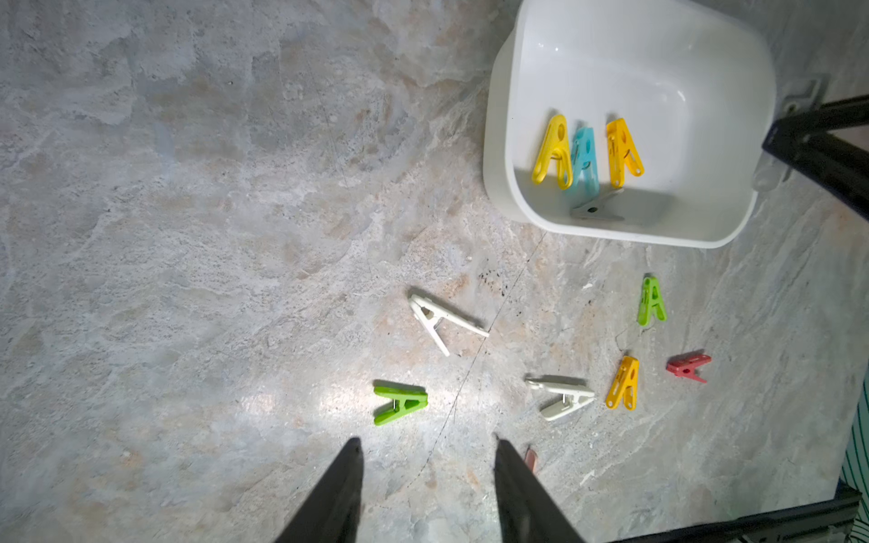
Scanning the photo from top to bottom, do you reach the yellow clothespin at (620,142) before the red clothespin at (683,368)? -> Yes.
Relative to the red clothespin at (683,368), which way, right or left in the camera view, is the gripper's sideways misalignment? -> Left.
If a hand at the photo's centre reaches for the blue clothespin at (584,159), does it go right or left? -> Right.
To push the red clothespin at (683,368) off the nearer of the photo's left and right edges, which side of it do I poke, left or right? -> Left.
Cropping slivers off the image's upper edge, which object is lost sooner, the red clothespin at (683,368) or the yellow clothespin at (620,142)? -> The yellow clothespin.
